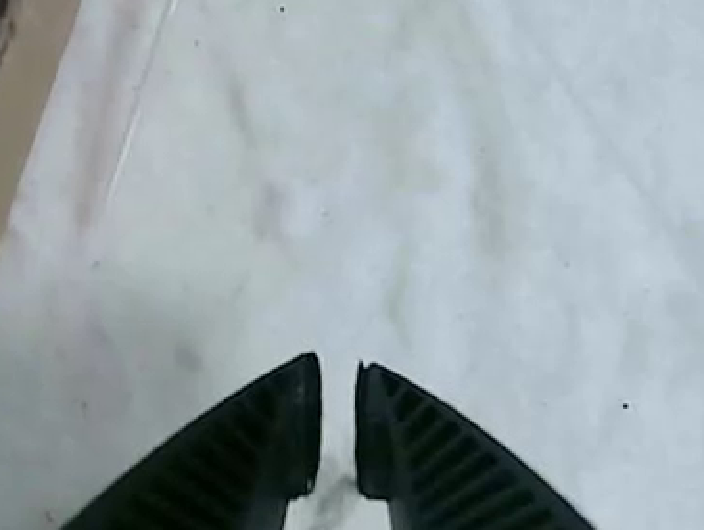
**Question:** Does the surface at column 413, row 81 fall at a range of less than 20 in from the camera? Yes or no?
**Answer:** yes

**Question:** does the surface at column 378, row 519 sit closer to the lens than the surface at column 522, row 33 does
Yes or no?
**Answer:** yes

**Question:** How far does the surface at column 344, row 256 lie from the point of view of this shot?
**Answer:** 8.1 in

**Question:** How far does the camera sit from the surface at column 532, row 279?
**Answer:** 8.5 in

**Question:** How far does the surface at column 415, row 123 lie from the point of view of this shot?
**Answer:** 8.7 in

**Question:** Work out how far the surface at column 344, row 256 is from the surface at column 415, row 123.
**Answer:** 1.6 in

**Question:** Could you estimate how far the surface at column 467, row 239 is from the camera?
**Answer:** 8.4 in

